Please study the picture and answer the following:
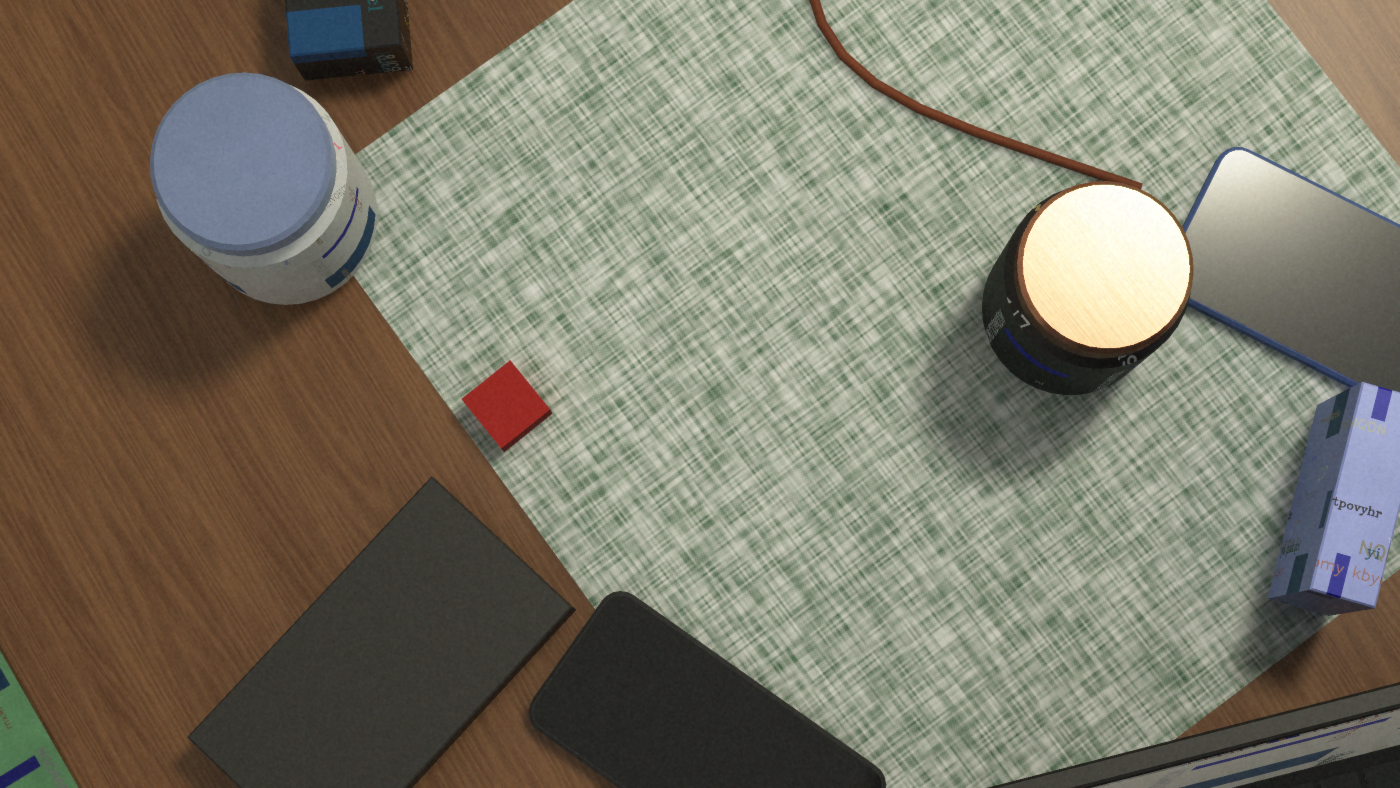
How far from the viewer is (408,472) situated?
0.987m

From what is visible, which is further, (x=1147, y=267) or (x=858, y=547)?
(x=858, y=547)

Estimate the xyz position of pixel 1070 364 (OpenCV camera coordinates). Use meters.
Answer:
(0.147, -0.012, 0.910)

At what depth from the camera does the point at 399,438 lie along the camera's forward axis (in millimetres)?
989

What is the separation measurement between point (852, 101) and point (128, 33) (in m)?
0.322

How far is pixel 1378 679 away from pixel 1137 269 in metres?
0.221

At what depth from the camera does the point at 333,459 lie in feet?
3.242

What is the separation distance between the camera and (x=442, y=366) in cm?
99.3

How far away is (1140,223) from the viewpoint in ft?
2.939

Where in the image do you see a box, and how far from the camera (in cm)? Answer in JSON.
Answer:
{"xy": [1343, 505], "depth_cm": 91.1}

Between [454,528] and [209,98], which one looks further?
[454,528]

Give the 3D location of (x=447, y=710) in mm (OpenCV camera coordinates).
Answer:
(-104, 131, 946)

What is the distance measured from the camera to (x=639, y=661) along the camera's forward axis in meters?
0.966

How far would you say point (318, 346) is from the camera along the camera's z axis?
0.995 meters

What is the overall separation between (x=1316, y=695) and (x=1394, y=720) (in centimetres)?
15.0

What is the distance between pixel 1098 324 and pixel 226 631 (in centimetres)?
39.0

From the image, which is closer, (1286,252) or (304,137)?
(304,137)

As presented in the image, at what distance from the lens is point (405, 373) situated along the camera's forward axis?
0.993m
